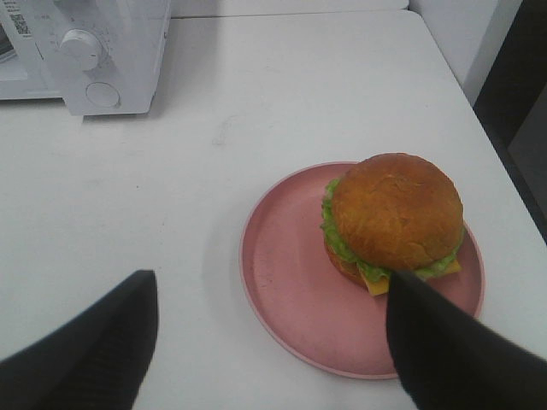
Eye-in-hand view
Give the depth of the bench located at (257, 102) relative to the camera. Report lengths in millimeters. 544 millimeters
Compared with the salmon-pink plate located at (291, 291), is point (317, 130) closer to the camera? no
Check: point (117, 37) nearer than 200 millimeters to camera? no
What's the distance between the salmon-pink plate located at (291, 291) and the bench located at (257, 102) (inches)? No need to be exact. 10 inches
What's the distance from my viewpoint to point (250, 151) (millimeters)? 488 millimeters
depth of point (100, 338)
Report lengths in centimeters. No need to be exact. 8 centimeters
